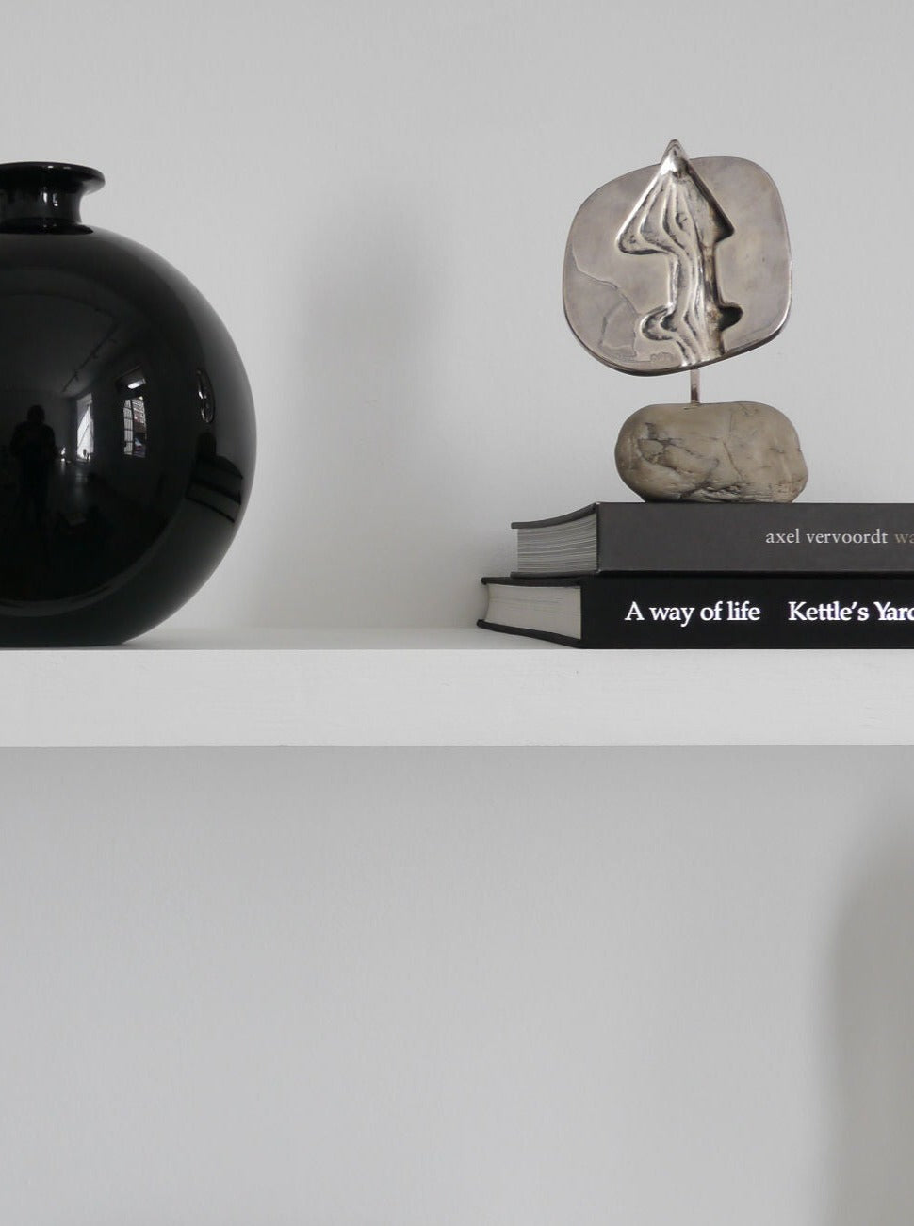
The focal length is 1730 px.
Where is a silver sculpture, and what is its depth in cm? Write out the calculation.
Pixel: (688, 316)
Edge pixels: (670, 141), (717, 499)
Span in pixels = sqrt((717 - 670)^2 + (499 - 141)^2) = 361 px
Real span: about 16.0 cm
Depth = focal length * real span / span in pixels = 1730 * 16.0 / 361 = 76.7 cm
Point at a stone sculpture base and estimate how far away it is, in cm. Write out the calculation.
Pixel: (710, 454)
Edge pixels: (617, 449), (804, 461)
Span in pixels = sqrt((804 - 617)^2 + (461 - 449)^2) = 187 px
Real span: about 7.8 cm
Depth = focal length * real span / span in pixels = 1730 * 7.8 / 187 = 72.2 cm
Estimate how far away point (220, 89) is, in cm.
87.7
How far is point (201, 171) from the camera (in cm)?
87.7
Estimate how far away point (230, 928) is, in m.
0.886
